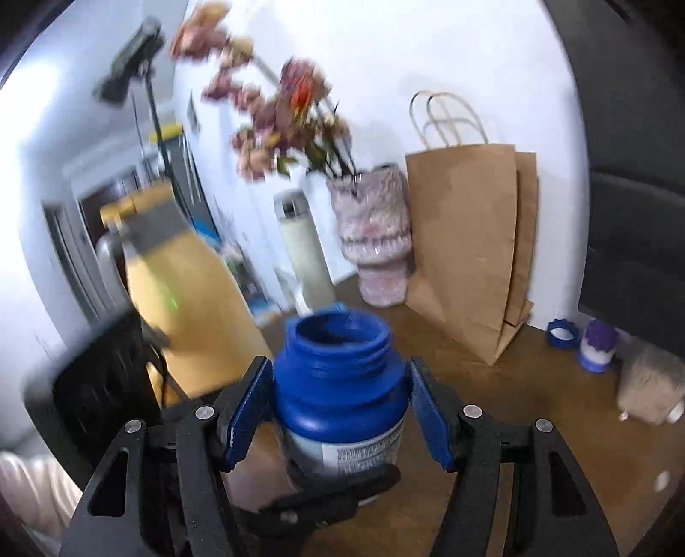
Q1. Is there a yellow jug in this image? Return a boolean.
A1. true

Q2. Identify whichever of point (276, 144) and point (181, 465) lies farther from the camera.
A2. point (276, 144)

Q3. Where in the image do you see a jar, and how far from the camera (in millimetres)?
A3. (339, 386), 90 mm

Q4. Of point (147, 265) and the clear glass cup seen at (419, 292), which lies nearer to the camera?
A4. There isn't a clear glass cup in this view.

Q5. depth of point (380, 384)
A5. I'd say 93 mm.

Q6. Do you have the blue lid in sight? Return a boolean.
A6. true

